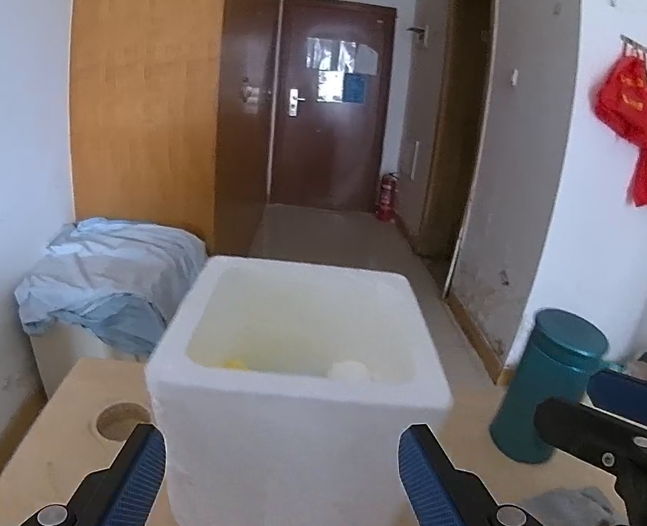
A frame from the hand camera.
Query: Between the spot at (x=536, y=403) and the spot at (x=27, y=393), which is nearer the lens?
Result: spot at (x=536, y=403)
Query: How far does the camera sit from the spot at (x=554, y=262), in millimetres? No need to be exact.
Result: 1525
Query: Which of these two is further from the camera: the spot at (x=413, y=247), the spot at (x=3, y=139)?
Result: spot at (x=413, y=247)
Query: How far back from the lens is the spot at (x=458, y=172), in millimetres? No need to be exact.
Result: 2860
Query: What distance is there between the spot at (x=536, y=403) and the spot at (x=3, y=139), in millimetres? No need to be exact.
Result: 1391
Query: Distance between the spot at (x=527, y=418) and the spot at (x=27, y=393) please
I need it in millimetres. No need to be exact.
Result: 1473
